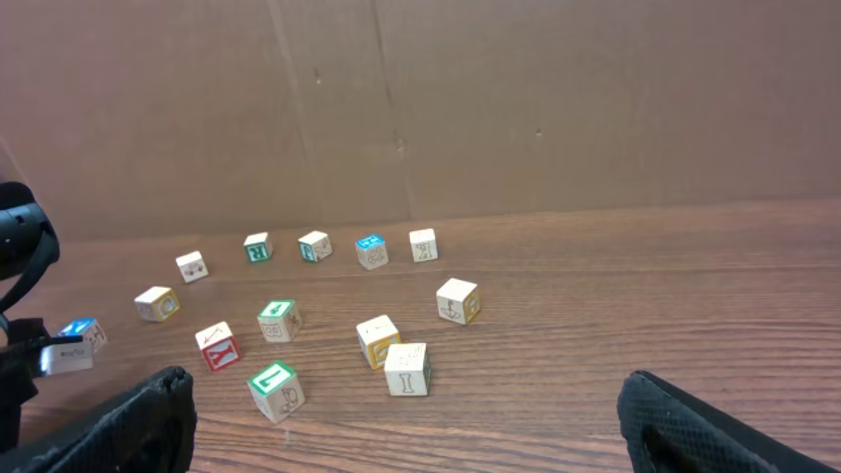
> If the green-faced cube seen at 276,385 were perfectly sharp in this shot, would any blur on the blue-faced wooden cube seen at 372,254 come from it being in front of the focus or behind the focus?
Behind the focus
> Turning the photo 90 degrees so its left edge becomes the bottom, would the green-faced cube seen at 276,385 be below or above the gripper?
Below
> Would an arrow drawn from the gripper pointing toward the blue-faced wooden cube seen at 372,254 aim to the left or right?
Left
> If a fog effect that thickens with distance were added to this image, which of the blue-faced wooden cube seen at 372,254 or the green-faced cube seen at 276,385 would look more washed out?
The blue-faced wooden cube
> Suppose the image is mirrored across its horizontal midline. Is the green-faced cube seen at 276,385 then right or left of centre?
Left
